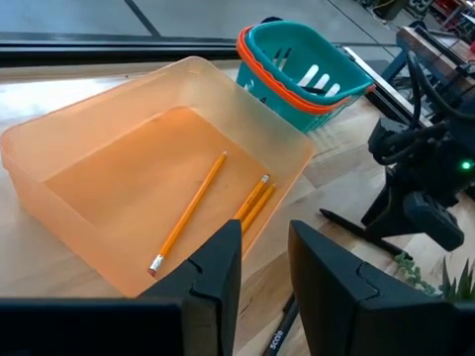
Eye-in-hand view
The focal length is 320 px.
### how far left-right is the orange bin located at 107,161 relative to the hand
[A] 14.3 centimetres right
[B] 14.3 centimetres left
B

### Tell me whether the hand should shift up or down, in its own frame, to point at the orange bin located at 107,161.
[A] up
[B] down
B

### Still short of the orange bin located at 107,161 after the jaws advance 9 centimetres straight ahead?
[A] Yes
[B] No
A

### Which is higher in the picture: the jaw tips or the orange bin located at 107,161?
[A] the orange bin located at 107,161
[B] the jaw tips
A

